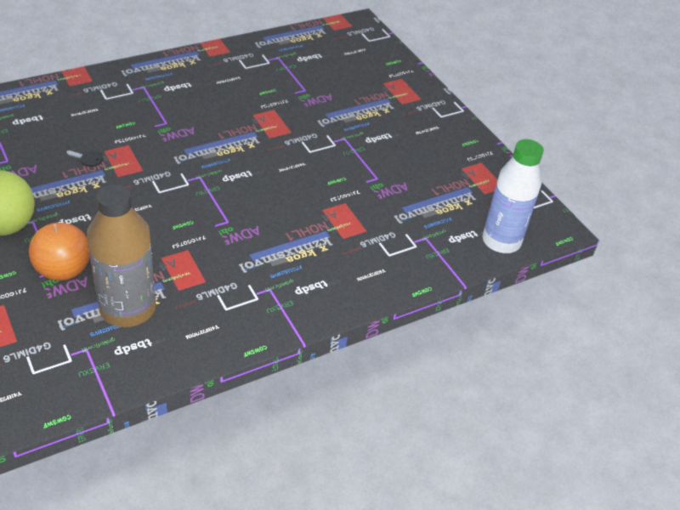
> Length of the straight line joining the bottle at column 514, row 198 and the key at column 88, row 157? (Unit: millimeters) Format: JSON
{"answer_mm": 506}
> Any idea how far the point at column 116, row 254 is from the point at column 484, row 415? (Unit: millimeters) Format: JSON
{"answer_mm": 1098}
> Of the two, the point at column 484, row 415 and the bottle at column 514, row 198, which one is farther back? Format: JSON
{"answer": "point at column 484, row 415"}
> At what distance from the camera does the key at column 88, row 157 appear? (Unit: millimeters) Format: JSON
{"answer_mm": 1066}
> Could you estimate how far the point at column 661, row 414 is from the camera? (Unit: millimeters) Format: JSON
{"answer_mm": 1787}
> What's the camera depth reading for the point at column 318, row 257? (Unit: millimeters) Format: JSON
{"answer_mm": 987}
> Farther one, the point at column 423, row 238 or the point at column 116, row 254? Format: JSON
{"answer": "point at column 423, row 238"}
